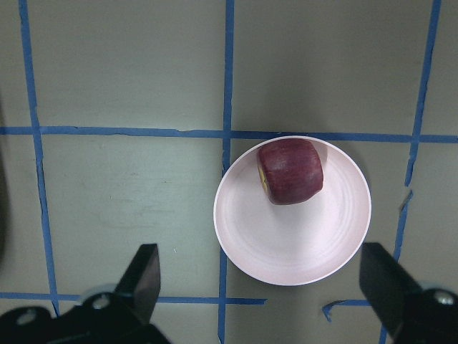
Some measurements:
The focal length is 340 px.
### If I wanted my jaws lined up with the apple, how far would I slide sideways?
To line the gripper up with the apple, it needs to move 4.2 centimeters right.

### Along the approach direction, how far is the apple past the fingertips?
The remaining forward travel before the fingers are even with the apple is 19.9 centimeters.

